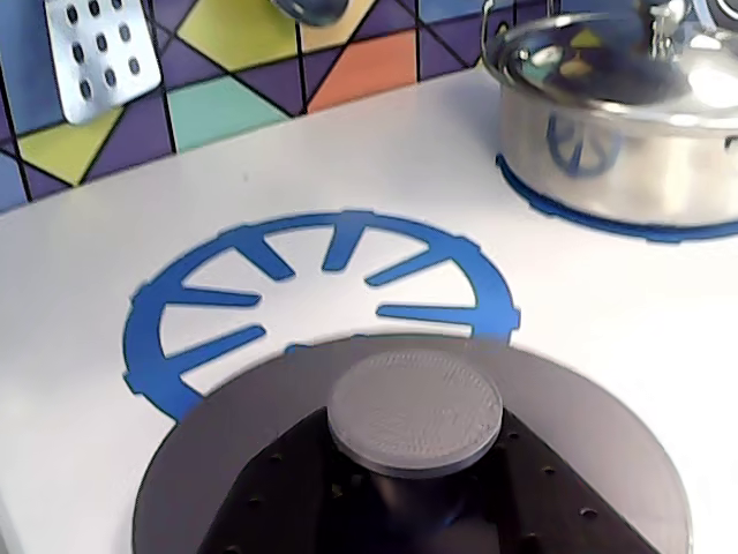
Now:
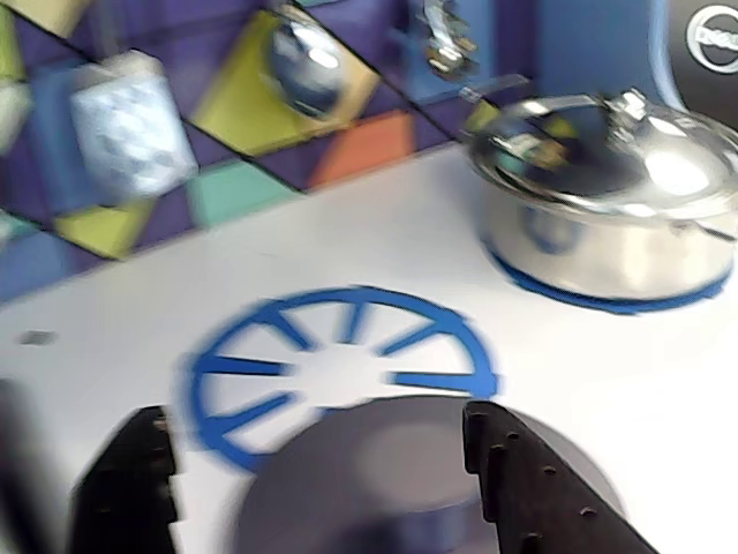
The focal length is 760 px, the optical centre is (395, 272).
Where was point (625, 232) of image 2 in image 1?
[669, 144]
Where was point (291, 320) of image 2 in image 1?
[271, 246]
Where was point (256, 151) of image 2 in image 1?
[244, 67]
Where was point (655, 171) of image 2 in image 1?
[702, 75]
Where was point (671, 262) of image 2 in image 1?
[721, 181]
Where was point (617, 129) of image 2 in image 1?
[658, 35]
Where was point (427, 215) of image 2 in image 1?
[434, 138]
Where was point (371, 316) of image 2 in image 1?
[365, 243]
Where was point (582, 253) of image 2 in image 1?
[615, 169]
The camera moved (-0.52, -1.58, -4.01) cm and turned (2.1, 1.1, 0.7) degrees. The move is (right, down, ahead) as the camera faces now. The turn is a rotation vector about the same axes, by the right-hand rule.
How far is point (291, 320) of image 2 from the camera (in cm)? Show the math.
In image 1: (271, 246)
Lens distortion: small
Without the rotation = (271, 246) rotated by (-2.1, -1.1, -0.7) degrees = (256, 275)
Shift in y = 275 - 320 = -45 px
Pixels from centre = 275 - 272 = 3 px
Depth = (focal length · move down - pixels from centre · move ahead) / shift = (760 · (-1.58) - 3 · (-4.01)) / (-45) = (-1200.8 - (-12.03)) / (-45) = -1188.77 / (-45) = 26.4 cm
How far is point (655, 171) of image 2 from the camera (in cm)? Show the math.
In image 1: (702, 75)
Lens distortion: too large to triangulate
Depth by eye ≈ 26.1 cm
